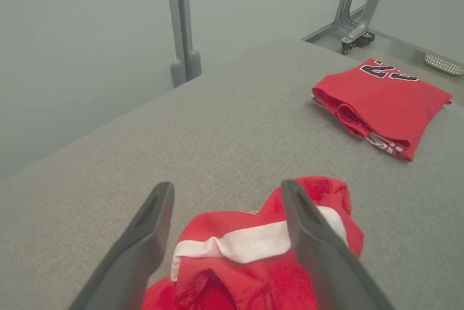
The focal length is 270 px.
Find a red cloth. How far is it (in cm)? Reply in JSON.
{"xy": [381, 101], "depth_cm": 38.9}
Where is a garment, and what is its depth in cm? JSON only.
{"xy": [231, 306], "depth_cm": 19.2}
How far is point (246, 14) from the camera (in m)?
0.884
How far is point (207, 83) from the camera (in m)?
0.477
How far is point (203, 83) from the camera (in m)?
0.479
